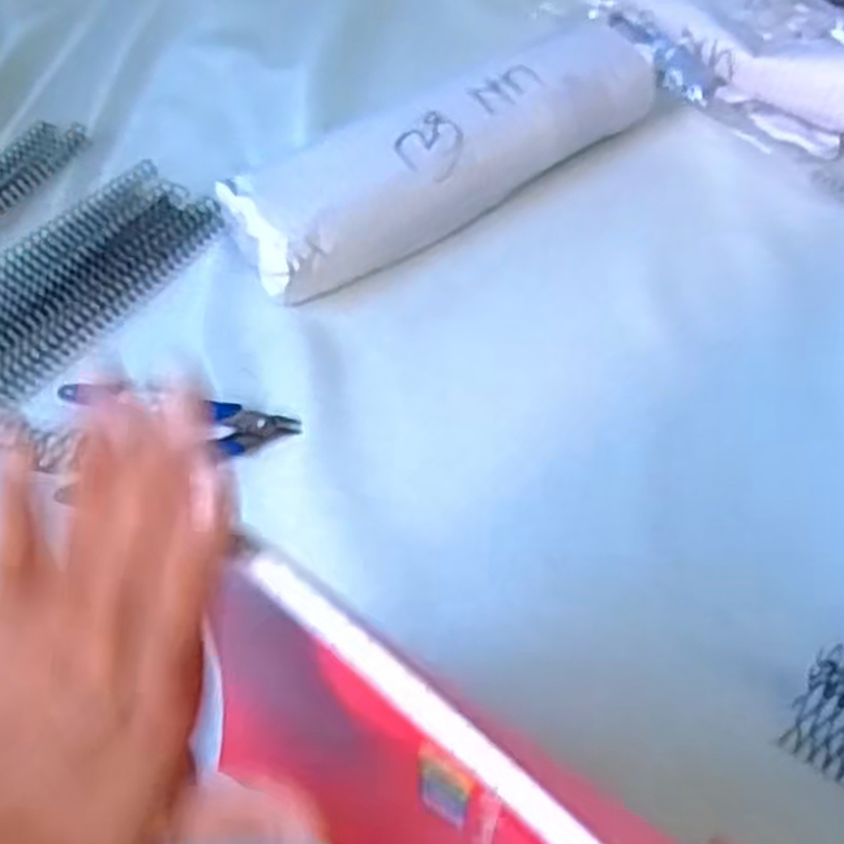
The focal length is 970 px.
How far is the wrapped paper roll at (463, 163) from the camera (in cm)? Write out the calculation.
Edges: (244, 252), (654, 69)
Physical span ≈ 27.9 cm
Span in pixels = √((654 − 244)² + (252 − 69)²) = 449 px
Depth = focal length × physical span / span in pixels = 970 × 27.9 / 449 = 60.3 cm
